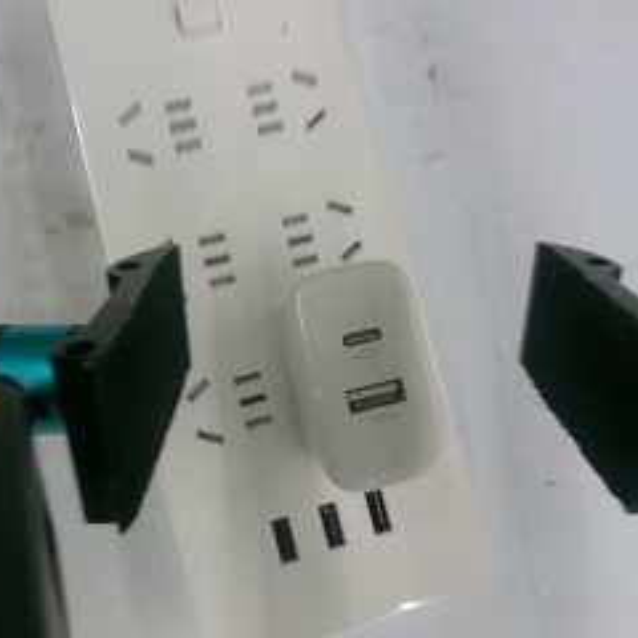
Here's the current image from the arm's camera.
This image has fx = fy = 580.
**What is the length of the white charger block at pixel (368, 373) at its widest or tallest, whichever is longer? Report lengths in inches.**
2.4in

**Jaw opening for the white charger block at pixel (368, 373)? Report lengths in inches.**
1.3in

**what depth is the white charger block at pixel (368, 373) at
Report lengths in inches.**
6.3in

